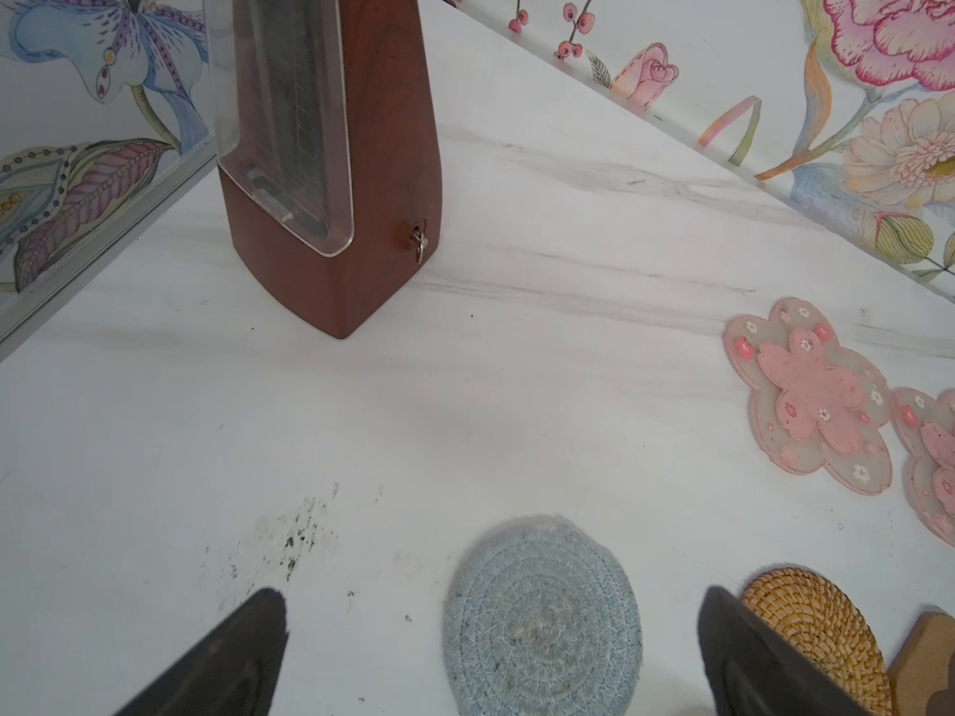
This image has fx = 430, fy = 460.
end effector move to the grey woven coaster at (543, 637) (L/R, U/D, F/B): Right 29mm; down 134mm; forward 84mm
fingertip plane to the tan rattan coaster at (801, 605): 112mm
lateral move to align with the tan rattan coaster at (801, 605): Right 193mm
